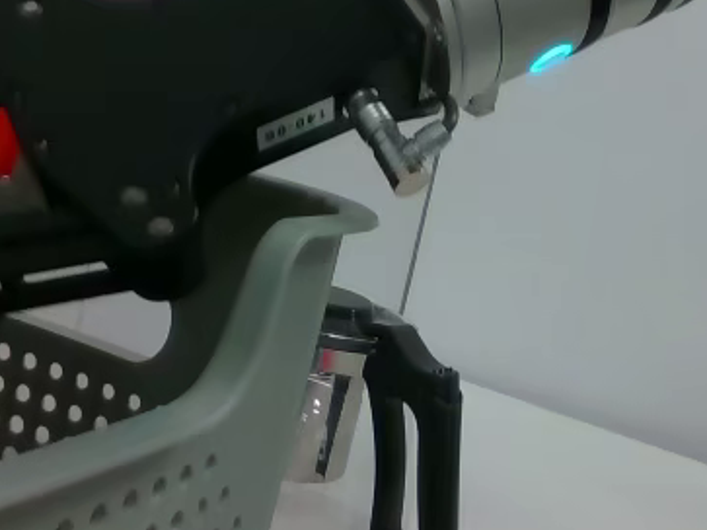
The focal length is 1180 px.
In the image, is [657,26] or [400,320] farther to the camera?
[657,26]

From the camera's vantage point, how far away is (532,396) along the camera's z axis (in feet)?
3.016

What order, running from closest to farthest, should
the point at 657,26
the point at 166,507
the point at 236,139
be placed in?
1. the point at 166,507
2. the point at 236,139
3. the point at 657,26

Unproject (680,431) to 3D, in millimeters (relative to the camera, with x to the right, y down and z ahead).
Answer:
(243, 124, 877)

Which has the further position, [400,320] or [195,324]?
[400,320]

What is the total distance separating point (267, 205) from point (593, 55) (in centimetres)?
60.1

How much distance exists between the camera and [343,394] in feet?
1.734

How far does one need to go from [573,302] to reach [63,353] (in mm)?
594

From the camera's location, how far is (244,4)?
283 millimetres

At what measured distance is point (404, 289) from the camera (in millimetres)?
949

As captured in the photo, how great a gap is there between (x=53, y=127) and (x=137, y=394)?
10.6 centimetres

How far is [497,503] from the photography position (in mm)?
674

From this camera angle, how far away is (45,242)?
26.9 cm

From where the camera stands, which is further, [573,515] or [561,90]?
[561,90]

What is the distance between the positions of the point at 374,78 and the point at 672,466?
1.955ft

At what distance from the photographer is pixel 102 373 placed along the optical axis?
35.5cm

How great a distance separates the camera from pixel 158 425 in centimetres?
22.2

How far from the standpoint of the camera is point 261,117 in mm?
278

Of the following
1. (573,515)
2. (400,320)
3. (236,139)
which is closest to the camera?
(236,139)

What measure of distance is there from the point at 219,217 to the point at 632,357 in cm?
60.8

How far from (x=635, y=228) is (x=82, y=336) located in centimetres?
58.7

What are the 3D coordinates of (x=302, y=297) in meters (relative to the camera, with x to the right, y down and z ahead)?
(-0.011, 0.007, 0.264)

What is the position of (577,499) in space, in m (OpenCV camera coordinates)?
(0.134, 0.141, 0.709)
